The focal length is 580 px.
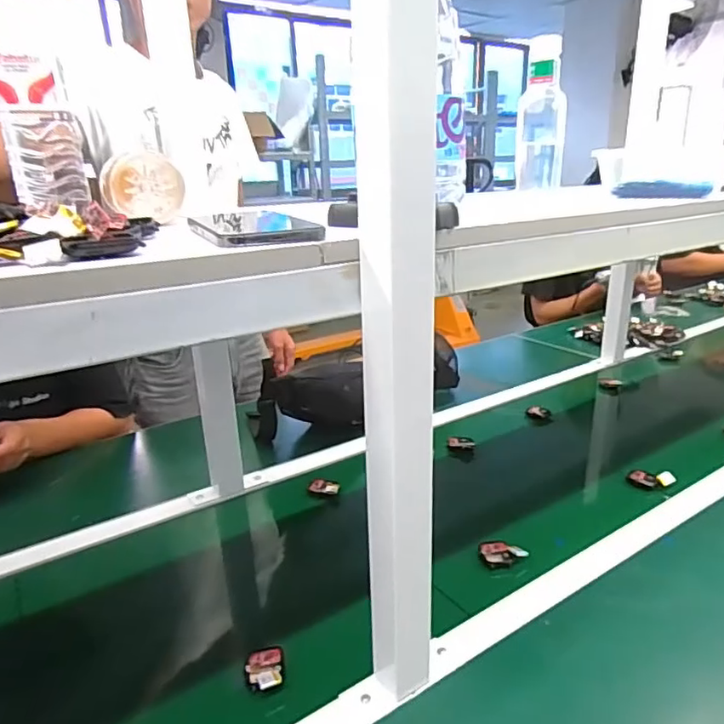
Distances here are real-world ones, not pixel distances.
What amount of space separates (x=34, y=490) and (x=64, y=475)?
5.6 cm

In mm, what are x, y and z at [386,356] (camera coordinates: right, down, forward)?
(18, -3, 415)

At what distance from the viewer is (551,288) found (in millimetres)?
1813

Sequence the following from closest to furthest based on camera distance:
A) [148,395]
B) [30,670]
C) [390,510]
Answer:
[390,510], [30,670], [148,395]

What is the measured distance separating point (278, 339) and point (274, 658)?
0.90 metres

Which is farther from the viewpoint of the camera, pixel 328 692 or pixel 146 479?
pixel 146 479

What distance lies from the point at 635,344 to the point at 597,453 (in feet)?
0.92

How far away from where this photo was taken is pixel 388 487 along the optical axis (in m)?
0.45

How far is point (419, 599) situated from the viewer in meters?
0.49

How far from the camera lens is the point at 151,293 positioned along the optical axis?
0.35 meters

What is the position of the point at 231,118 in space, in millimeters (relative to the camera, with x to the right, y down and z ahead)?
(-263, -492, 1192)

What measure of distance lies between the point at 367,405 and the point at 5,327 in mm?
245

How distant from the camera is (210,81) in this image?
1.11m

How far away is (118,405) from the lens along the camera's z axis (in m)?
1.12

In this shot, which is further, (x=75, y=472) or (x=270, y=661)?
(x=75, y=472)

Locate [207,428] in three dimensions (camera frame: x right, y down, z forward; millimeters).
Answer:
(-221, 96, 827)

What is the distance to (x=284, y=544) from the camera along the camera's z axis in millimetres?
1483

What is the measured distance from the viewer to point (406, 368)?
41.9 centimetres

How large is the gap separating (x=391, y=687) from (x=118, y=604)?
0.46 metres

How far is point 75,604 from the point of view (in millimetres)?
750

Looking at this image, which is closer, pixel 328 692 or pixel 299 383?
pixel 328 692

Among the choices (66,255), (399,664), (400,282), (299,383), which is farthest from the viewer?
(299,383)

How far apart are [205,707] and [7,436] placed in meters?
0.54
